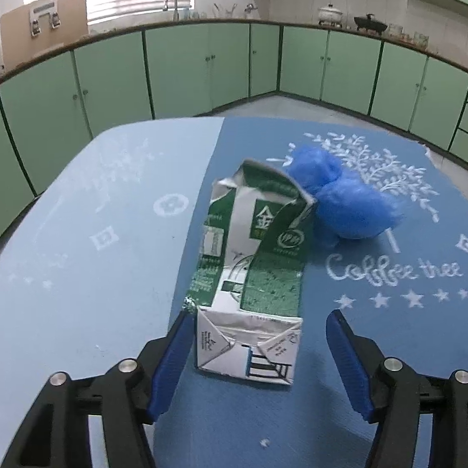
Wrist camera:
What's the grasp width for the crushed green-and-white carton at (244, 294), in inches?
2.7 inches
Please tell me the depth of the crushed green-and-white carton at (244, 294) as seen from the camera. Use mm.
153 millimetres
